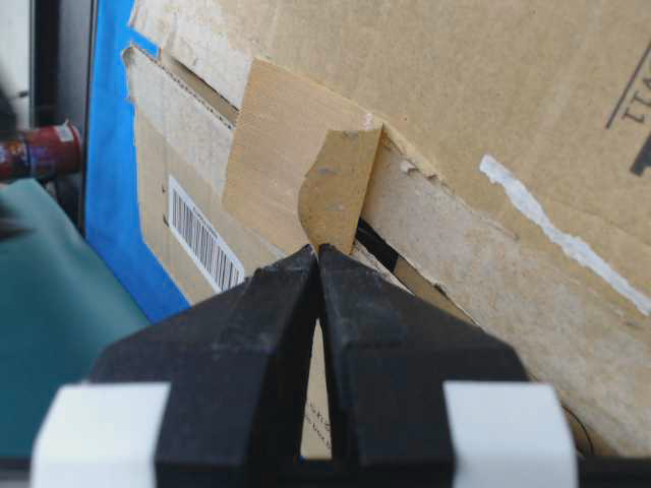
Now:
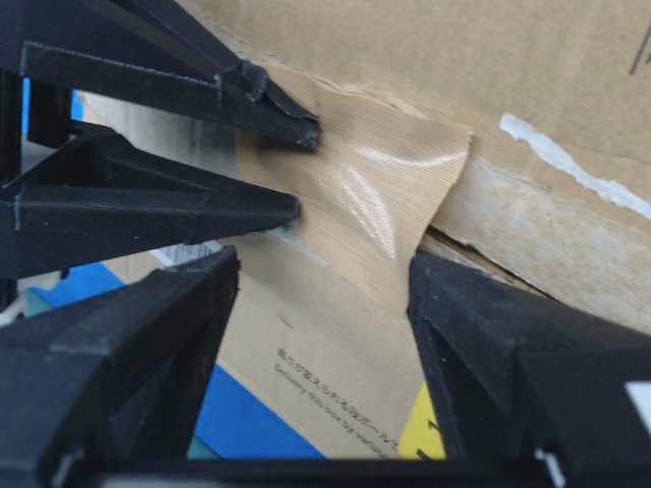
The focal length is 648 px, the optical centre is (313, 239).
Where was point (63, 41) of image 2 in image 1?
moved
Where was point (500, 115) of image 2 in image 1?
[482, 156]
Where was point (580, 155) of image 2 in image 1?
[550, 206]
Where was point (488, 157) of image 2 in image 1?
[465, 197]
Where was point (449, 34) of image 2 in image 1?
[445, 69]
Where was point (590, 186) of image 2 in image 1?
[556, 240]
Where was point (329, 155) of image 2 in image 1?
moved
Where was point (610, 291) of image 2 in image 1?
[563, 355]
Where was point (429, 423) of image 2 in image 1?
hidden
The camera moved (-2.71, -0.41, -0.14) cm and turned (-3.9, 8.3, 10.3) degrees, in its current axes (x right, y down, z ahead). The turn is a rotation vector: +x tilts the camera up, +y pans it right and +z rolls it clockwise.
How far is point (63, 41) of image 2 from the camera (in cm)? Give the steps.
Match in image 1: it moved, so can't triangulate
Depth by eye ≈ 12.3 cm
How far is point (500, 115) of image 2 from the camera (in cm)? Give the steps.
Match in image 1: (482, 156)
Lens distortion: small
Corrected for the turn = (482, 156) rotated by (3.9, -8.3, -10.3) degrees = (366, 93)
Parallax in x = 366 - 500 = -134 px
Pixels from centre = 366 - 313 = 53 px
Depth = (focal length × move right - pixels from centre × move ahead) / parallax = (648 × (-2.71) - 53 × (-0.14)) / (-134) = (-1756.08 - (-7.42)) / (-134) = -1748.66 / (-134) = 13.0 cm
